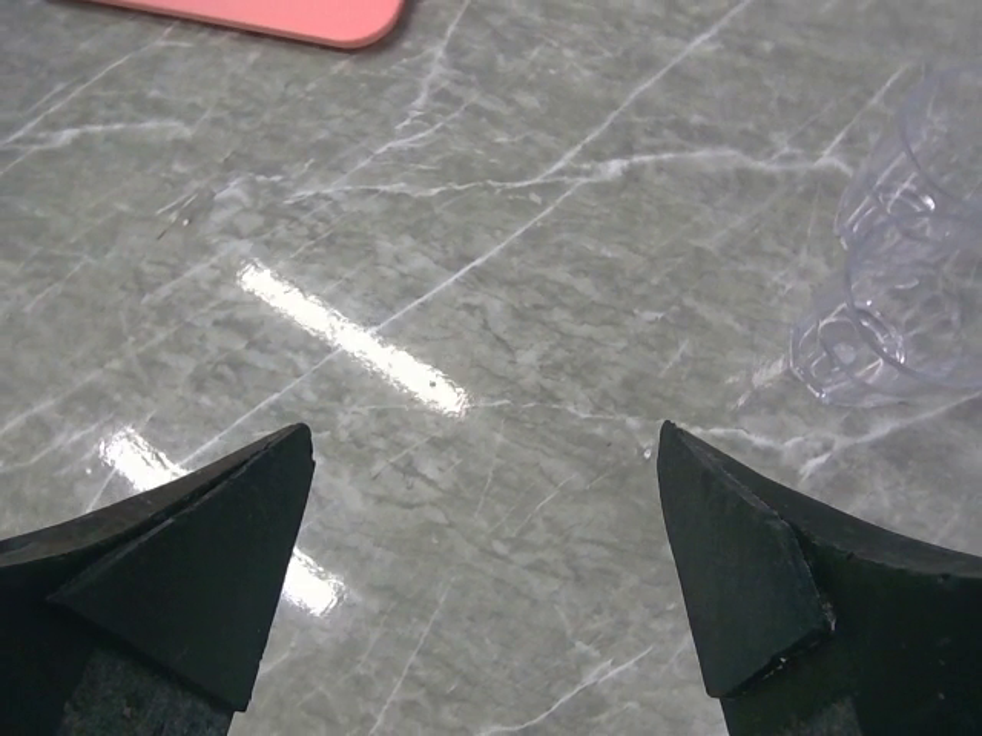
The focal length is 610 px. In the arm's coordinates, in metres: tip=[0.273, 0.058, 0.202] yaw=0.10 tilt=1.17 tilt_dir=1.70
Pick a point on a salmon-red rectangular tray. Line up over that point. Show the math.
Salmon-red rectangular tray: at (322, 26)
Spot straight below the gripper: (516, 500)
Error right in the image: about -0.139 m
Error up in the image: about 0.331 m
Image right, in the arm's axes = (cos(yaw), sin(yaw)) = (cos(0.10), sin(0.10)) = (0.995, 0.100)
Image up, in the arm's axes = (-sin(yaw), cos(yaw)) = (-0.100, 0.995)
Move = error right * image right + error up * image up = -0.139 * (0.995, 0.100) + 0.331 * (-0.100, 0.995) = (-0.171, 0.315) m
Goal = tip + move = (0.273, 0.058) + (-0.171, 0.315) = (0.102, 0.373) m
Length of the move = sqrt((-0.171)^2 + 0.315^2) = 0.358 m
Lined up before moving (within 0.02 m)? 0.358 >= 0.02, so no
